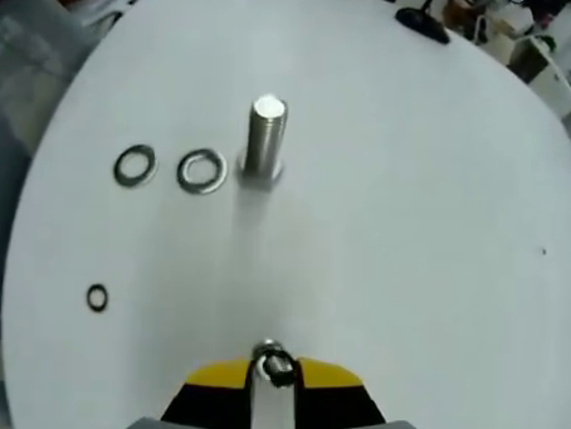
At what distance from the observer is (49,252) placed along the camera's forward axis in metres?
0.14

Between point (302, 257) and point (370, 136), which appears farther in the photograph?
point (370, 136)

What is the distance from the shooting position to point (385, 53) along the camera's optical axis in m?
0.27

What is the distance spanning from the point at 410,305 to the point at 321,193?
10.2 centimetres

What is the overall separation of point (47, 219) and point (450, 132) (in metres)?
0.38

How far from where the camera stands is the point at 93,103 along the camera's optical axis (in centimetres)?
18.4

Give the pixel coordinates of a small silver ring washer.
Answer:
[279,366]

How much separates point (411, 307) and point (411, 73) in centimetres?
26.5

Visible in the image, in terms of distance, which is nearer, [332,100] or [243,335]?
[243,335]

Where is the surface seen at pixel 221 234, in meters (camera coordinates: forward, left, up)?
(0.162, 0.039, -0.012)

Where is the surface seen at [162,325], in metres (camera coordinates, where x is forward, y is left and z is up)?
(0.136, 0.073, -0.065)

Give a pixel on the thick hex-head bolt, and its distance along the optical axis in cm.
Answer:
(264,131), 12.9 cm

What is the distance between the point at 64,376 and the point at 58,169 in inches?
6.40

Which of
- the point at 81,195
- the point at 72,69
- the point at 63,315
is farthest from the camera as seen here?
the point at 72,69

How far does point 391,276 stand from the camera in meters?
0.17

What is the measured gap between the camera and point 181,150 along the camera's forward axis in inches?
7.03

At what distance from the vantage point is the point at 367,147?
20.6 cm

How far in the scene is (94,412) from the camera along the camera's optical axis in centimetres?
10.4

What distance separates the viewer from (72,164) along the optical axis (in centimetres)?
16.2
